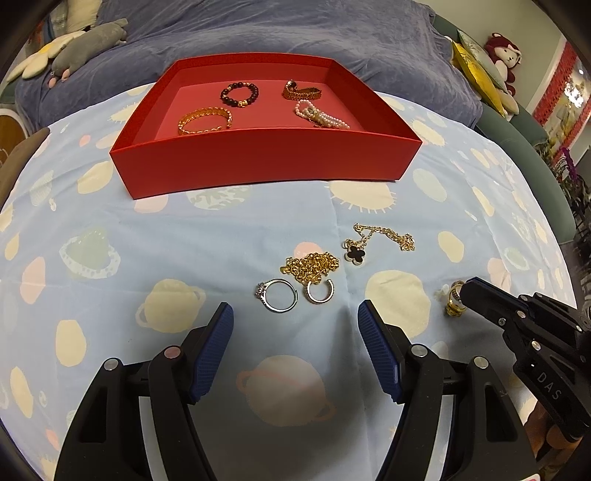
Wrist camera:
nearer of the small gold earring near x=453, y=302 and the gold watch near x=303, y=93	The small gold earring
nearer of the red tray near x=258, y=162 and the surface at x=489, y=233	The red tray near x=258, y=162
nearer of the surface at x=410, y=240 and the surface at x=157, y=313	The surface at x=157, y=313
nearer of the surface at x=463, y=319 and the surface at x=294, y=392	The surface at x=294, y=392
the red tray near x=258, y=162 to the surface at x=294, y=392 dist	15 cm
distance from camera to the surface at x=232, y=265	14 cm
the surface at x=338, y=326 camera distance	13 cm
